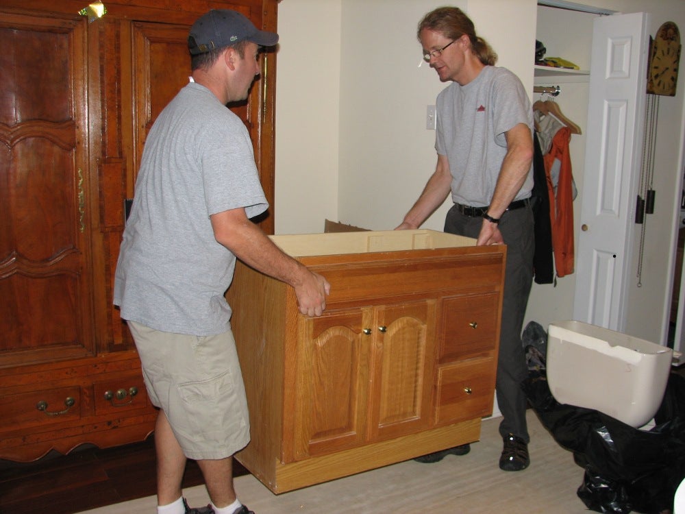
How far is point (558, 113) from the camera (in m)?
3.641
